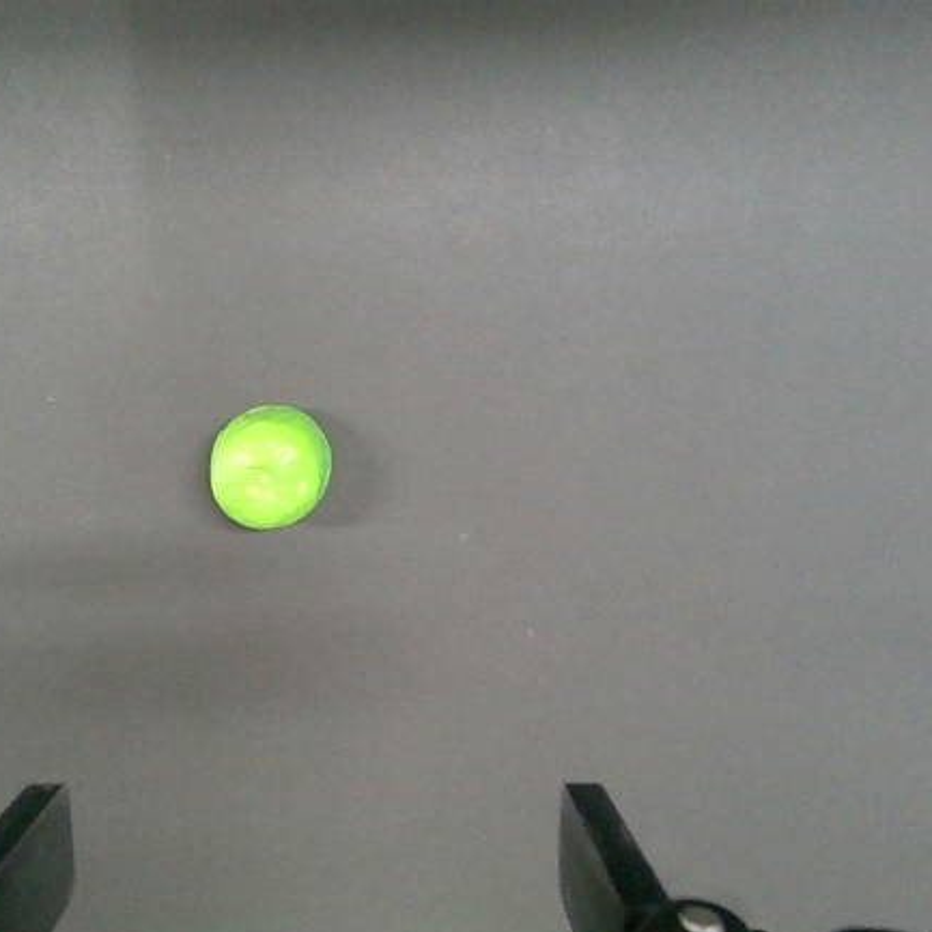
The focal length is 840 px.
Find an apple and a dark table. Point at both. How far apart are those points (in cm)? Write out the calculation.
Apple: at (272, 470), depth: about 49.4 cm
Dark table: at (631, 326), depth: about 53.8 cm
Gap in the image plane: about 24.8 cm
Depth gap = 53.8 - 49.4 = 4.4 cm
Distance = sqrt(gap in the image plane^2 + depth gap^2) = sqrt(24.8^2 + 4.4^2) = 25.2 cm
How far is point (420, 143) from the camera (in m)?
0.511
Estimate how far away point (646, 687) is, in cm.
60.2
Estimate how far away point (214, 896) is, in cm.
64.9
